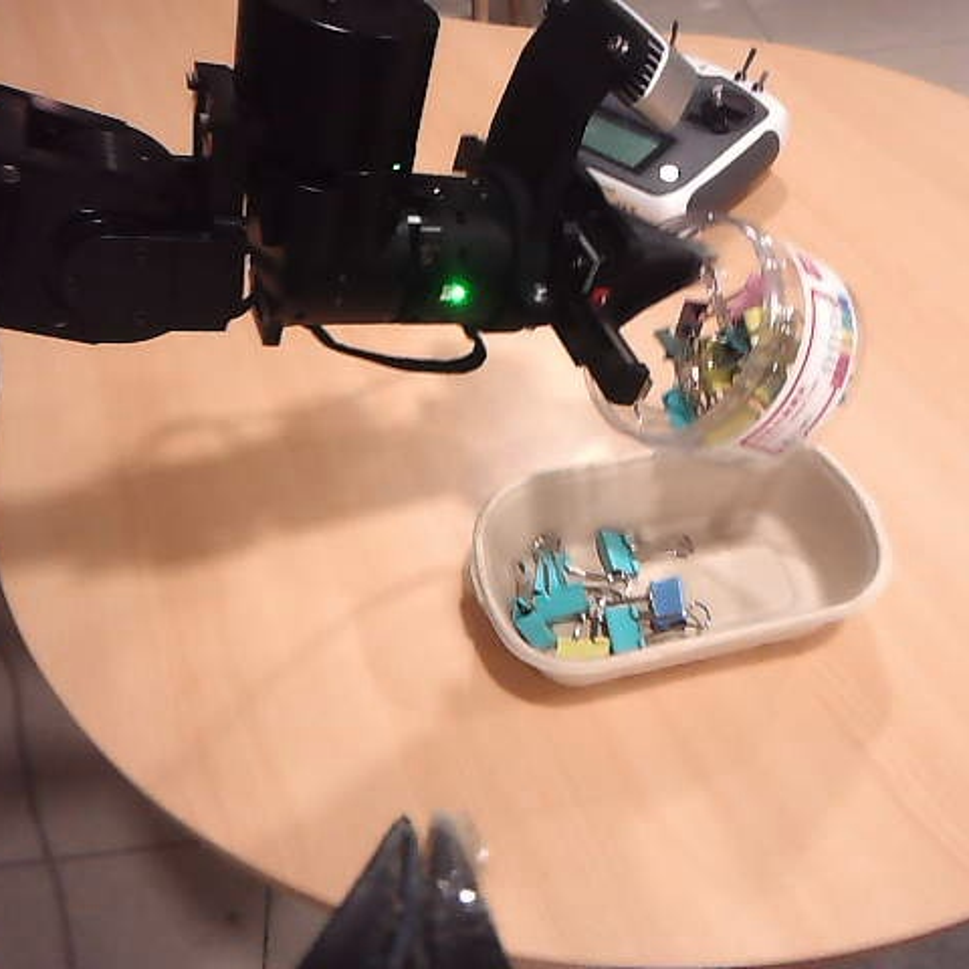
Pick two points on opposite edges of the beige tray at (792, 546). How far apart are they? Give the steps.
Physical size ≈ 19.3 cm
Edges: (476, 597), (875, 513)
Size in pixels = √((875 - 476)² + (597 - 513)²) = 408 px
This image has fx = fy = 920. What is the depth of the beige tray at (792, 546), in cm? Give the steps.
Depth = focal length · physical size / size in pixels = 920 · 19.3 / 408 = 43.5 cm
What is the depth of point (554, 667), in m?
0.396
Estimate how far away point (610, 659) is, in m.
0.400
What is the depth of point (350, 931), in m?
0.083
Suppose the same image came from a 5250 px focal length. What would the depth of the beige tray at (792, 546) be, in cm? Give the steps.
Depth = focal length · physical size / size in pixels = 5250 · 19.3 / 408 = 248.3 cm
